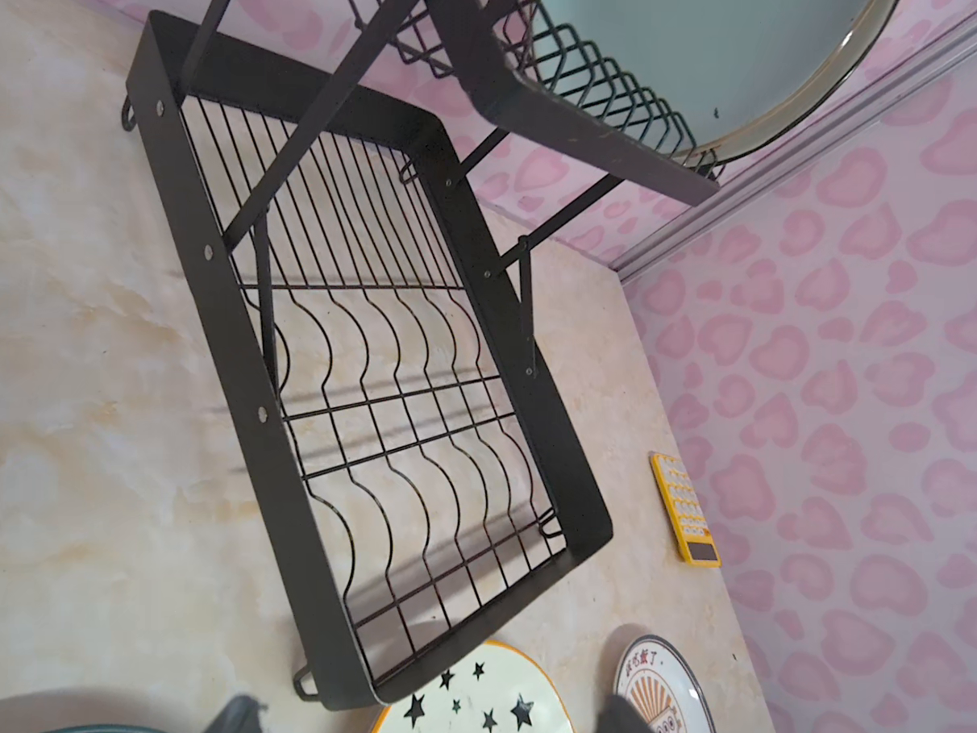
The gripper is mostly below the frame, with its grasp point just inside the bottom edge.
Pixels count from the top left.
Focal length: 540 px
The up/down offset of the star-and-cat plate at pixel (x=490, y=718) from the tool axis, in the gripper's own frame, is 0.263 m down.
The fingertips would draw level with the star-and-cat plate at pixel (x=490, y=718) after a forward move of 0.192 m.
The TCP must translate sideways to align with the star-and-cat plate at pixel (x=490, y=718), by 0.049 m to the right.
